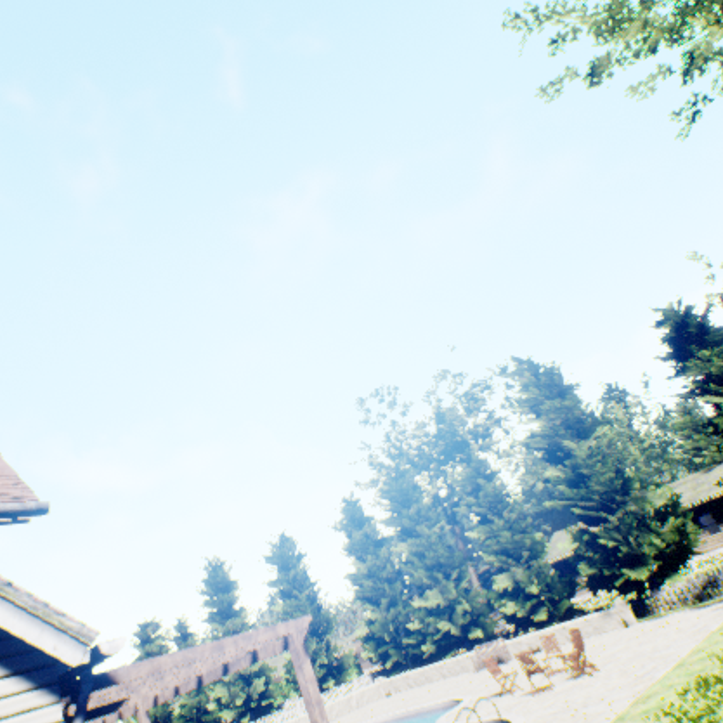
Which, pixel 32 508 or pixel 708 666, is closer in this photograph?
pixel 32 508

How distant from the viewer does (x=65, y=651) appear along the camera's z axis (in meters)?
4.69

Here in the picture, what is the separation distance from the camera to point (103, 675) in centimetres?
531

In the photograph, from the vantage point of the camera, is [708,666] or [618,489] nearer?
[708,666]

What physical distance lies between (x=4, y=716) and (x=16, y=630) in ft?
2.47

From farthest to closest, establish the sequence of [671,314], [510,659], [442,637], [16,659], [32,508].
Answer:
[442,637]
[671,314]
[510,659]
[32,508]
[16,659]

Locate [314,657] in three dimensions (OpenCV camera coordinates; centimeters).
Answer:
(-338, 2029, 3682)

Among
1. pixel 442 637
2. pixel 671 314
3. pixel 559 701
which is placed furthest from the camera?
pixel 442 637

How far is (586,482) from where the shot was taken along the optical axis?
92.1ft

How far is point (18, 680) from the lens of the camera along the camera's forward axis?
15.2ft

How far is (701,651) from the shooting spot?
1483cm

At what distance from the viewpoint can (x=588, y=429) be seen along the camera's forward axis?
99.3 ft

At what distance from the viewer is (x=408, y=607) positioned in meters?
33.9

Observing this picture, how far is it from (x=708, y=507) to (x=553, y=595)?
2153 cm

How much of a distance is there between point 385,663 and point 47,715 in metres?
34.7

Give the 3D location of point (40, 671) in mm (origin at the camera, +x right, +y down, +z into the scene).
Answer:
(-3062, 2965, 4794)

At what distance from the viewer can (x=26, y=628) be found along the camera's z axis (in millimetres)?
4575

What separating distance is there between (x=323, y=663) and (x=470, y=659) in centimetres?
1249

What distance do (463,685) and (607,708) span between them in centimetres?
1378

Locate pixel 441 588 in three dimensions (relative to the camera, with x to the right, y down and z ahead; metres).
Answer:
(4.33, 13.11, 32.11)

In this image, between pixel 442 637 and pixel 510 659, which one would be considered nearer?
pixel 510 659

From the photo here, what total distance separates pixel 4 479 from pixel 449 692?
71.9ft

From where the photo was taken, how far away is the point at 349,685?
34.4m
